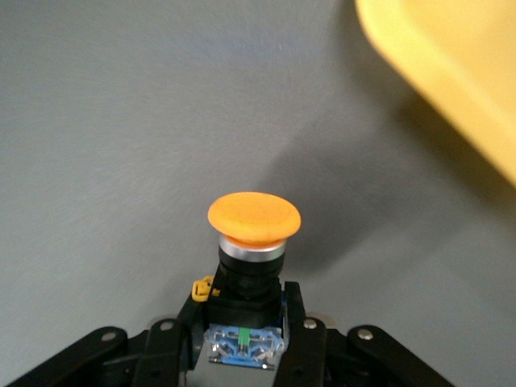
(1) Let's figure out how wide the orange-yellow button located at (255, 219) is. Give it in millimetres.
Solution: 37 mm
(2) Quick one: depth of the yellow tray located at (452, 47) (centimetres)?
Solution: 15.4 cm
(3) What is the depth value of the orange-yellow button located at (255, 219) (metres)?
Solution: 0.121 m
